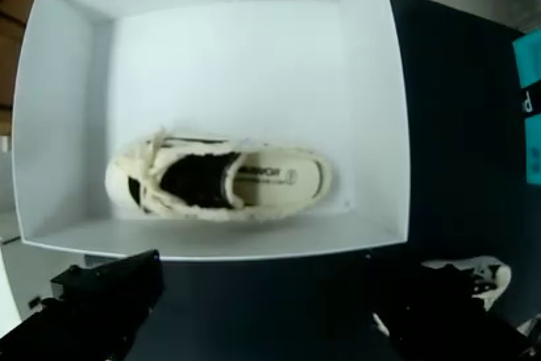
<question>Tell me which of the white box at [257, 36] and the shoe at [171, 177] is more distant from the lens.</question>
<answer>The white box, I'd say.</answer>
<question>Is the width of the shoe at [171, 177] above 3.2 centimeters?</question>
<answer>yes</answer>
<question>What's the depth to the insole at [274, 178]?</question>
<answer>Around 31.3 centimeters.</answer>
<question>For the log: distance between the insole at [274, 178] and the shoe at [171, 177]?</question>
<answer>About 11.3 centimeters, straight-line.</answer>
